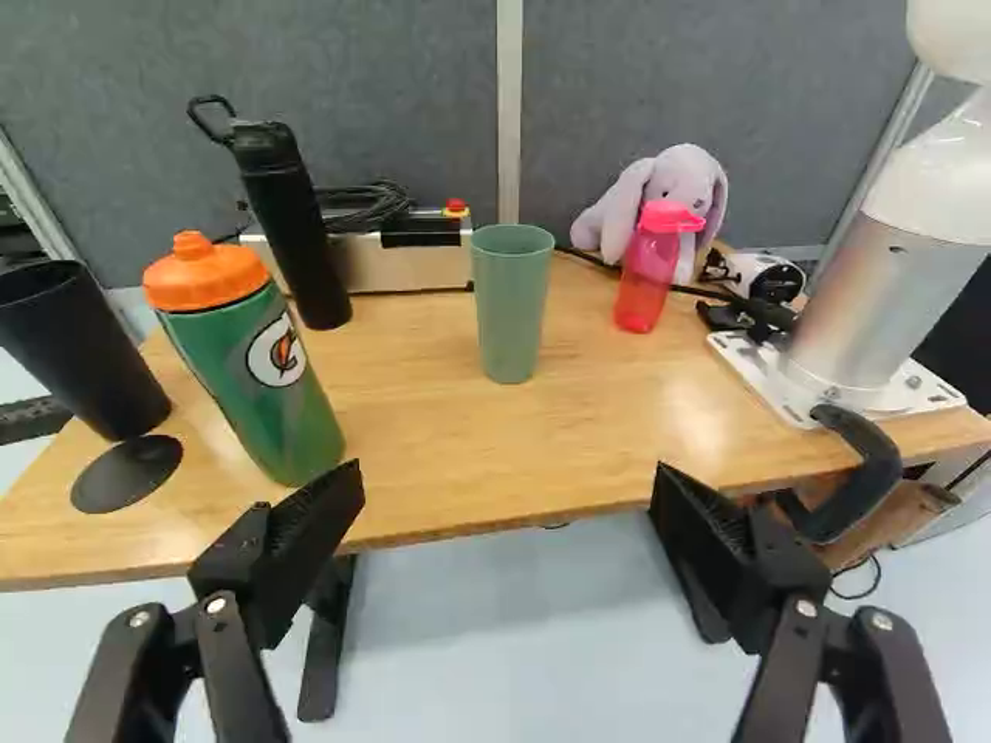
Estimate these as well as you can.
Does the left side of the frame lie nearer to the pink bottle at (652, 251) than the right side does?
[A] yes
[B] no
[B] no
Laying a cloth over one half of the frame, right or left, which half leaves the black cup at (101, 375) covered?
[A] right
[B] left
[B] left
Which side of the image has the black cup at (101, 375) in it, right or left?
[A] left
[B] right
[A] left
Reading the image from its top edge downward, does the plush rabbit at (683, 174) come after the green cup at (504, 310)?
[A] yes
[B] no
[B] no
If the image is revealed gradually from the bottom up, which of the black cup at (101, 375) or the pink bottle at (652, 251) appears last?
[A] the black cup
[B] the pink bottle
[B] the pink bottle
